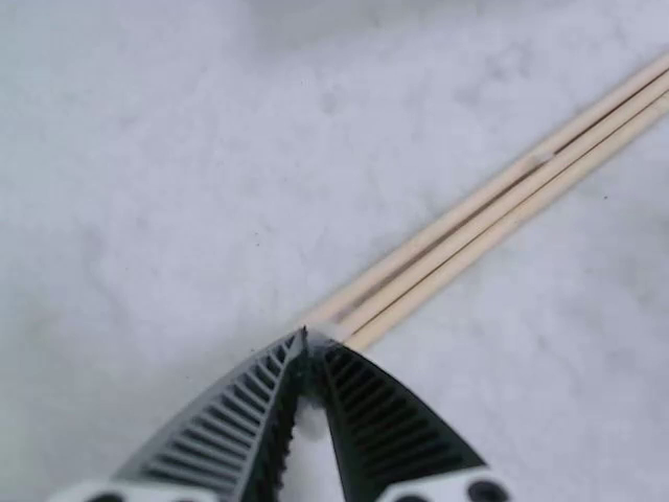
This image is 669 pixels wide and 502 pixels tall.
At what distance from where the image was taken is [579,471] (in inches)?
4.92

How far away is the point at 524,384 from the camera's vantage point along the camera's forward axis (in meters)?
0.134

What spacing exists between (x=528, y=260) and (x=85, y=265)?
0.146 metres

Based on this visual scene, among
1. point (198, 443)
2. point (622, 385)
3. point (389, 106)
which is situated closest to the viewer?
point (198, 443)

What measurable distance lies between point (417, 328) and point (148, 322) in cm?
8.6

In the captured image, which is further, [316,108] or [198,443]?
[316,108]

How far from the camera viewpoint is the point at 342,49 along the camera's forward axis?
0.183m

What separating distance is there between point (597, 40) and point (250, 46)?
0.130m

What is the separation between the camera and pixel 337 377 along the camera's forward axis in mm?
110

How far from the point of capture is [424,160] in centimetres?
16.2

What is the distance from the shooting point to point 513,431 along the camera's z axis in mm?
130

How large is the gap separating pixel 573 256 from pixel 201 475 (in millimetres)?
121

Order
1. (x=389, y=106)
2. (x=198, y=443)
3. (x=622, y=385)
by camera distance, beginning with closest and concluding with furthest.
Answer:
(x=198, y=443) → (x=622, y=385) → (x=389, y=106)

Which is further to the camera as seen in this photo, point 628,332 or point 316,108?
point 316,108

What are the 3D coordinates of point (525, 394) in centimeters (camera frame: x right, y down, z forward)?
(5.3, 4.0, 13.3)

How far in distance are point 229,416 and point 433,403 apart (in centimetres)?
6.5

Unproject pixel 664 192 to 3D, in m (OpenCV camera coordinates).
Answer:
(0.104, -0.019, 0.148)

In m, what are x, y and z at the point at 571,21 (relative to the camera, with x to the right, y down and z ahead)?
(0.088, -0.086, 0.175)

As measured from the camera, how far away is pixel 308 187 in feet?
0.536

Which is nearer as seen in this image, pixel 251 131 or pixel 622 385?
pixel 622 385

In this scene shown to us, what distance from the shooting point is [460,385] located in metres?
0.136

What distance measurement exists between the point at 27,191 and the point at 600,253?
0.199 m

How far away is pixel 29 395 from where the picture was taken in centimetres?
15.0
